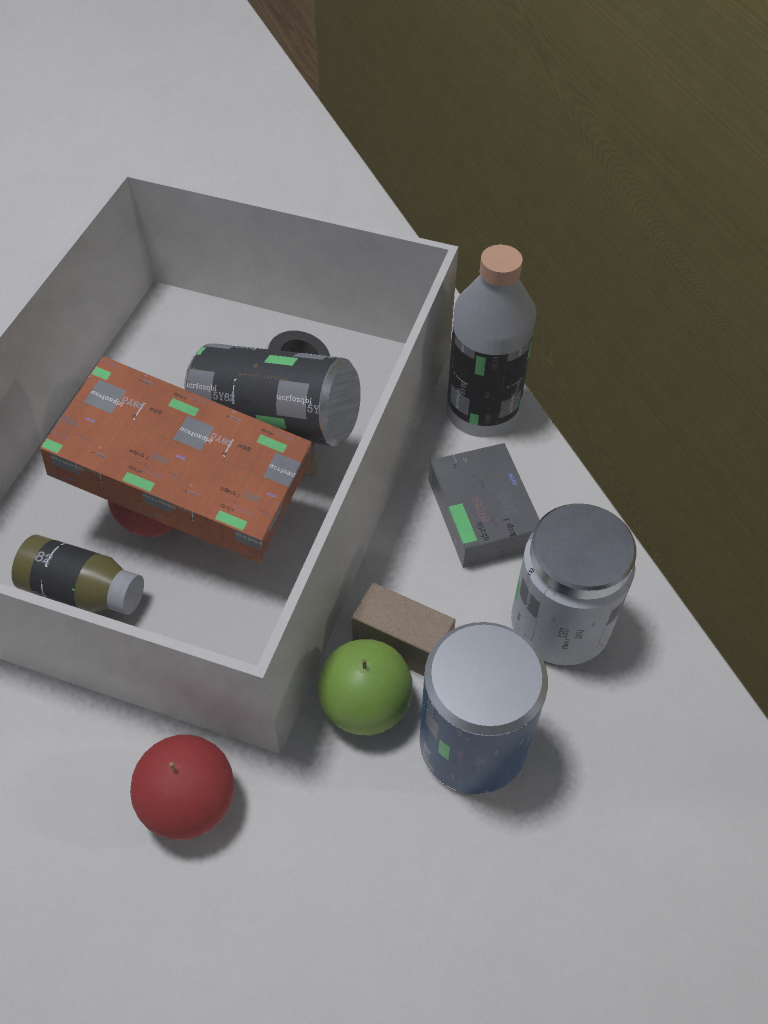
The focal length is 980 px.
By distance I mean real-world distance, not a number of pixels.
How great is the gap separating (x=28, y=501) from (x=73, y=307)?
0.545 feet

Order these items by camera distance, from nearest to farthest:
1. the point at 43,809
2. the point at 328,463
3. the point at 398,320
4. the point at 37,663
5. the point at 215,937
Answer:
the point at 215,937 < the point at 43,809 < the point at 37,663 < the point at 328,463 < the point at 398,320

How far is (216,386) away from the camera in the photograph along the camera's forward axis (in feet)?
2.398

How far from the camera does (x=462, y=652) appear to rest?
59.0 centimetres

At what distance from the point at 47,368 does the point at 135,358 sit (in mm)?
95

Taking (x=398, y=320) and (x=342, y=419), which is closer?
(x=342, y=419)

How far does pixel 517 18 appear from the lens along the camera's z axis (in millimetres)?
1193

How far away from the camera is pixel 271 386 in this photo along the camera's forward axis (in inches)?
28.11

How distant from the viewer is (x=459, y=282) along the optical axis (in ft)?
5.391

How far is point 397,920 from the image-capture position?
23.90 inches

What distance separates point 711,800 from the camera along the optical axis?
0.650 meters

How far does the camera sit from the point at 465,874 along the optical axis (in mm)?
623

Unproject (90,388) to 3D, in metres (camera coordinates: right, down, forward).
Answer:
(-0.212, -0.089, 0.705)

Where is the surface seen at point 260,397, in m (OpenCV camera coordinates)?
(-0.091, -0.084, 0.718)

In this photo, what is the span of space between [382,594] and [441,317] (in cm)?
24.7

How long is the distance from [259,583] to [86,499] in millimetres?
165

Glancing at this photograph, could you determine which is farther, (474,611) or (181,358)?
(181,358)
